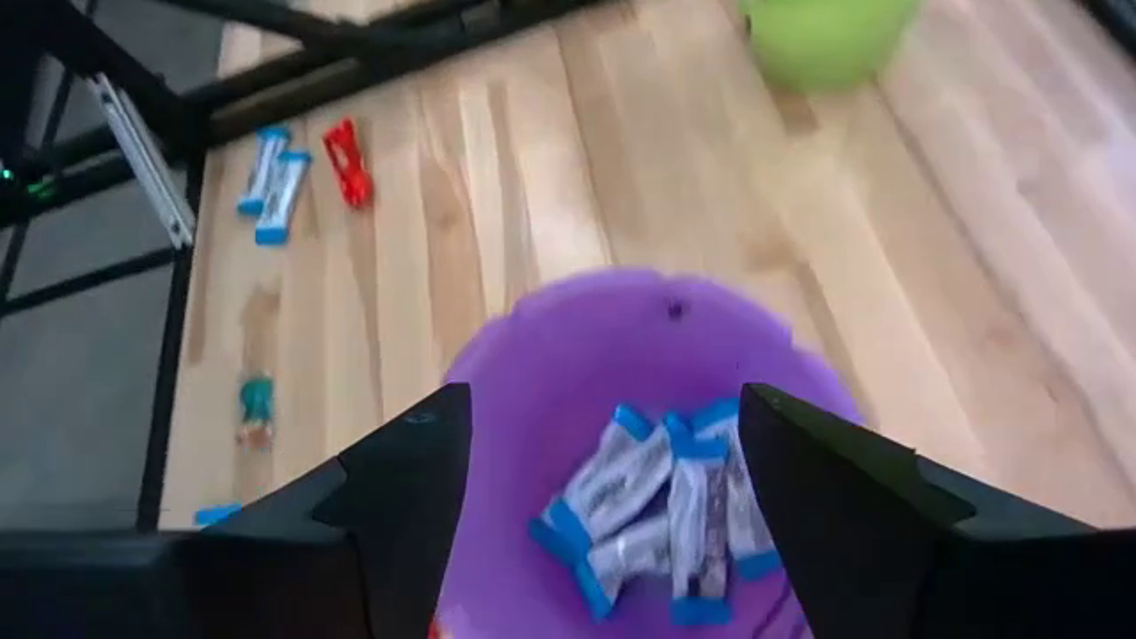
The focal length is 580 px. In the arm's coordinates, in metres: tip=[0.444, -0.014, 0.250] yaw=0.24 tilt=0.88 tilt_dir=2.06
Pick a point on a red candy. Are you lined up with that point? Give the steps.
Red candy: pixel (357, 189)
Where the gripper would land if lowered straight down: (710, 544)
Error right in the picture ≈ -0.263 m
Error up in the picture ≈ 0.290 m
Picture right, in the arm's axes = (cos(yaw), sin(yaw)) = (cos(0.24), sin(0.24)) = (0.971, 0.238)
Picture up, in the arm's axes = (-sin(yaw), cos(yaw)) = (-0.238, 0.971)
Move = error right × picture right + error up × picture up = -0.263 × (0.971, 0.238) + 0.290 × (-0.238, 0.971) = (-0.324, 0.219) m
Target = tip + move = (0.444, -0.014) + (-0.324, 0.219) = (0.120, 0.205) m
Distance to move = √((-0.324)² + 0.219²) = 0.391 m
Lined up (within 0.02 m)? 0.391 ≥ 0.02, so no
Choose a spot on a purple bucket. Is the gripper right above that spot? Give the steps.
Purple bucket: pixel (641, 338)
Where the gripper would land if lowered straight down: (710, 544)
Error right in the picture ≈ -0.020 m
Error up in the picture ≈ 0.092 m
Picture right, in the arm's axes = (cos(yaw), sin(yaw)) = (cos(0.24), sin(0.24)) = (0.971, 0.238)
Picture up, in the arm's axes = (-sin(yaw), cos(yaw)) = (-0.238, 0.971)
Move = error right × picture right + error up × picture up = -0.020 × (0.971, 0.238) + 0.092 × (-0.238, 0.971) = (-0.041, 0.085) m
Target = tip + move = (0.444, -0.014) + (-0.041, 0.085) = (0.403, 0.071) m
Distance to move = √((-0.041)² + 0.085²) = 0.094 m
Lined up (within 0.02 m)? 0.094 ≥ 0.02, so no
